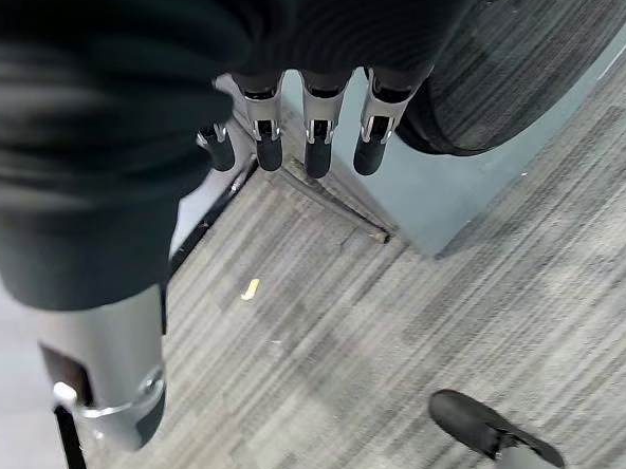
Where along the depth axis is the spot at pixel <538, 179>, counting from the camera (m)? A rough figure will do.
Relative to the camera, the spot at pixel <538, 179> sits at a depth of 0.62 metres.
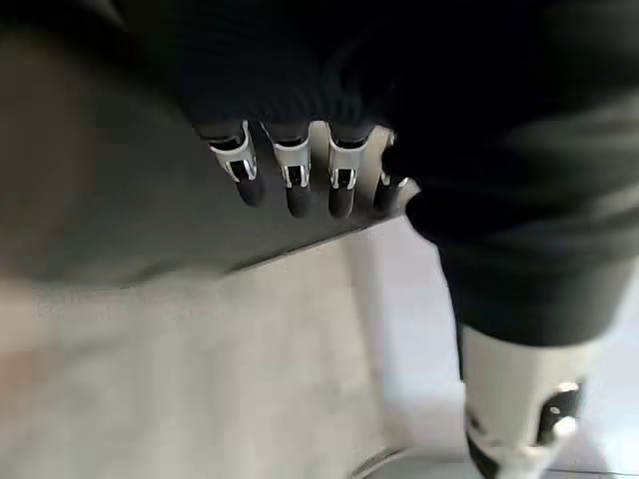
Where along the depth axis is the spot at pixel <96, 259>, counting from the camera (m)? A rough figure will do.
Relative to the camera, the spot at pixel <96, 259> sits at a depth of 0.20 metres.
